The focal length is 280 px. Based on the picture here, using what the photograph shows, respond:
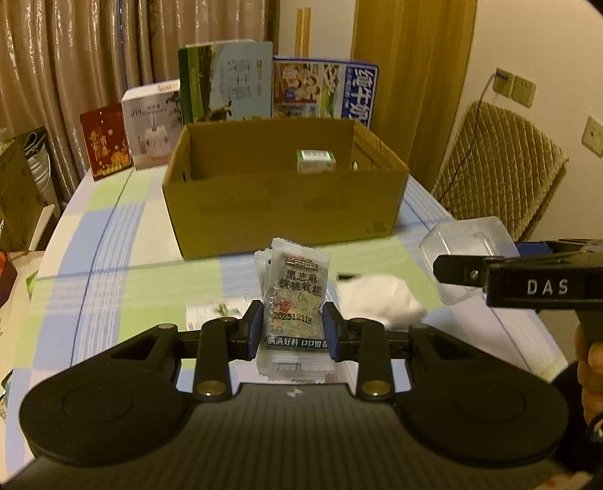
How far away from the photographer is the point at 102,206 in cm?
47.4

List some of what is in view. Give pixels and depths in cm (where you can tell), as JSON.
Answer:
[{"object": "padded chair", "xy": [501, 170], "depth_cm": 70.2}, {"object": "white cloth", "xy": [381, 301], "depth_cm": 30.4}, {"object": "flat white carton", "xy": [218, 310]}, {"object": "plastic box", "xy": [467, 245], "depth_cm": 17.4}, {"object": "open cardboard box", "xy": [286, 196], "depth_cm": 35.2}]

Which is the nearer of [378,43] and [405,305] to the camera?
[405,305]

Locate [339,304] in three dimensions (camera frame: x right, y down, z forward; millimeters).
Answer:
(56, 81, 336)

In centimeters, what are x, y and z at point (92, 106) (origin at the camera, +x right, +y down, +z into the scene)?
(-110.3, -72.4, 111.9)

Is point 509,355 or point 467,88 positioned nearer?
point 509,355

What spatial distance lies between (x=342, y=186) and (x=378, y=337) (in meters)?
0.292

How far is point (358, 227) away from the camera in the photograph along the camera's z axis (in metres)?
0.419

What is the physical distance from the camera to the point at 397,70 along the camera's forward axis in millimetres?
714

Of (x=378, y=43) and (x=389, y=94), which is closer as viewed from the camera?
(x=378, y=43)

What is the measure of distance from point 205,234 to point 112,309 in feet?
0.557

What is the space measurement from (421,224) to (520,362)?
304 mm

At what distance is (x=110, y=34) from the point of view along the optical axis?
0.873 metres

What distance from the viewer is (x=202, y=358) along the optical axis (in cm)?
7.3

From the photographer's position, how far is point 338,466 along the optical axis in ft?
0.122

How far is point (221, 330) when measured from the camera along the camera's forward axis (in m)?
0.092

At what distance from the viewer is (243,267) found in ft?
1.288

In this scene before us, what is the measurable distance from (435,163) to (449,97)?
293 millimetres
